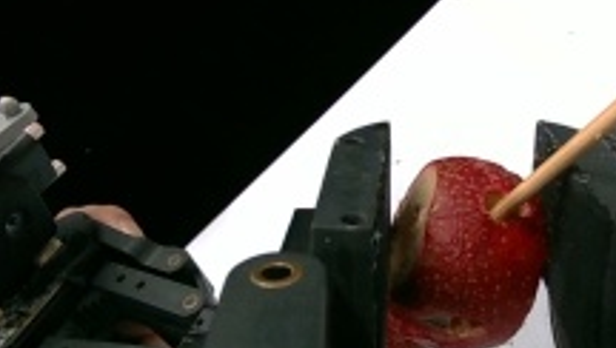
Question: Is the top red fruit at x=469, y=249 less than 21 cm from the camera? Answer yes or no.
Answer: yes

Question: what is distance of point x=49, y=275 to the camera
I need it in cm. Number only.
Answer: 22.5

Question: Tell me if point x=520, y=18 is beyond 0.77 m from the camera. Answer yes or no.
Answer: no

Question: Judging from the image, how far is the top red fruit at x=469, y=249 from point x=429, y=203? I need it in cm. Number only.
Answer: 1.0

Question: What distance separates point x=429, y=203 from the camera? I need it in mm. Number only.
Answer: 93

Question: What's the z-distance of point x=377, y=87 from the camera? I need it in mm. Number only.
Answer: 513

